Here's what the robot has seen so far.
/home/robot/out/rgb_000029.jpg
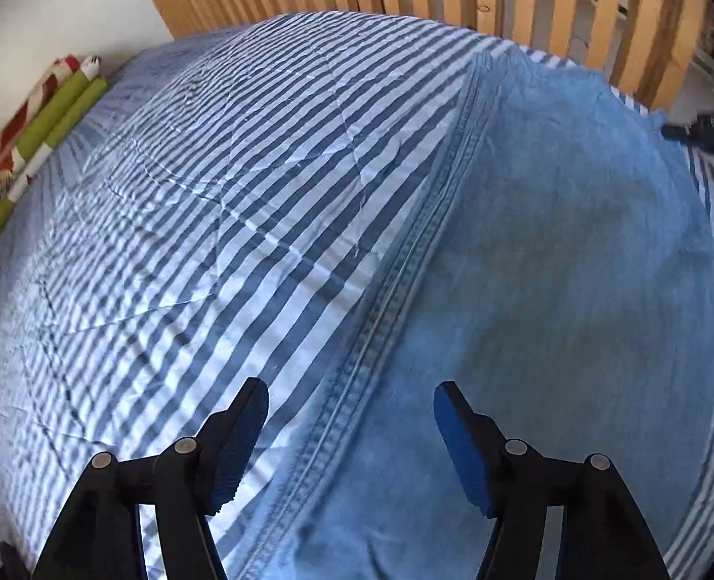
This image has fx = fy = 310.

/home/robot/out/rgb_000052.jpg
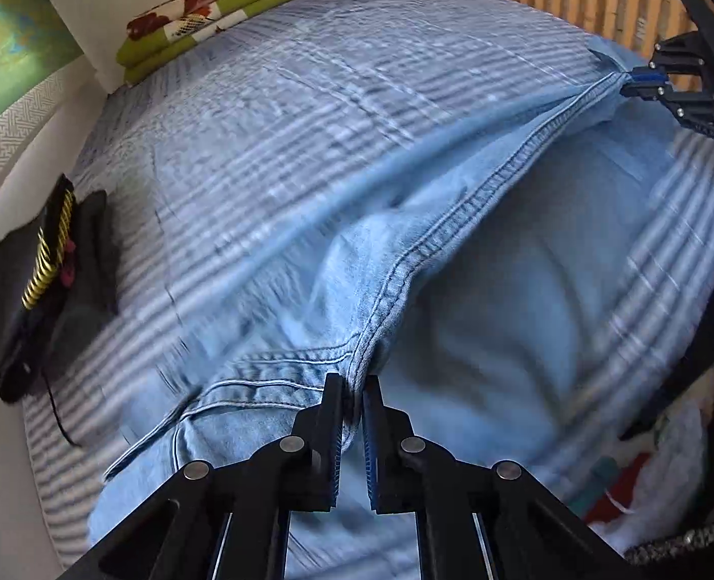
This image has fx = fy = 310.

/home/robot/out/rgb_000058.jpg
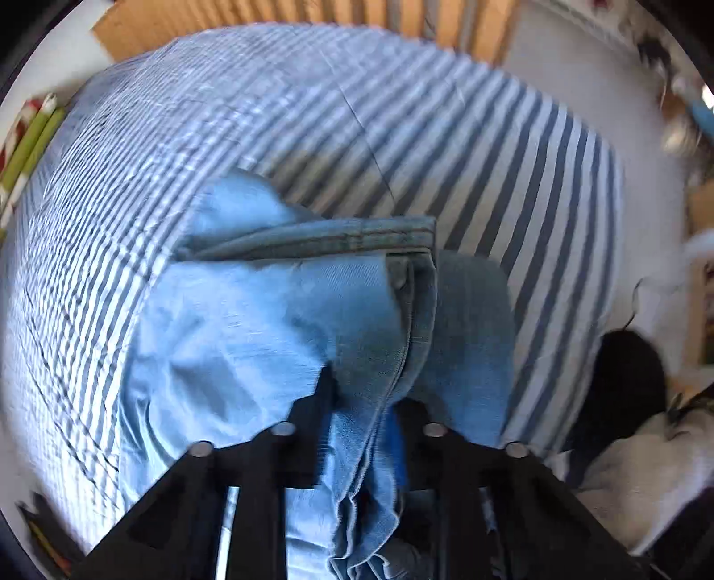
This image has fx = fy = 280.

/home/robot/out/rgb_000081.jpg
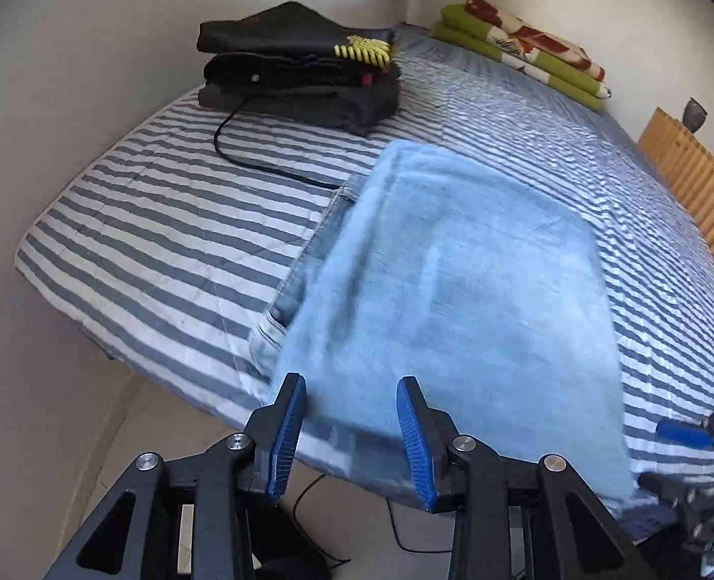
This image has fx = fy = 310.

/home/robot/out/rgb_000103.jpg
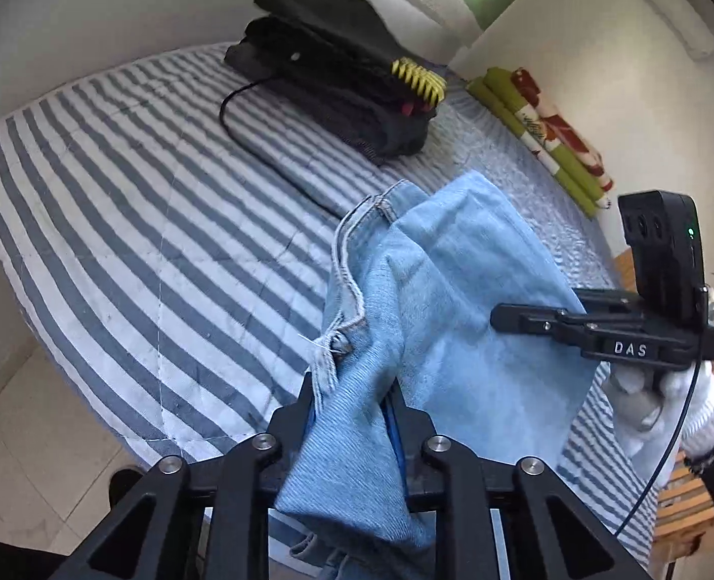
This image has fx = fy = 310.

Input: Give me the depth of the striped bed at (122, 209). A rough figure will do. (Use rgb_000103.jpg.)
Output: Roughly 16 cm from the viewpoint.
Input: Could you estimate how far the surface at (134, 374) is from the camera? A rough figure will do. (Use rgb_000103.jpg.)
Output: I'd estimate 12 cm.
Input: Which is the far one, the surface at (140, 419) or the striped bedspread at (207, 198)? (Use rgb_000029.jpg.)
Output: I'd go with the striped bedspread at (207, 198).
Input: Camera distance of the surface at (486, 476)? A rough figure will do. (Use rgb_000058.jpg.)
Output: Roughly 6 cm from the viewpoint.
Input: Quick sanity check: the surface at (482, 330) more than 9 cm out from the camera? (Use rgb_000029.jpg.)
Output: yes
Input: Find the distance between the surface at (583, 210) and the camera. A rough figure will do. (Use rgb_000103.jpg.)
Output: I'd say 114 cm.
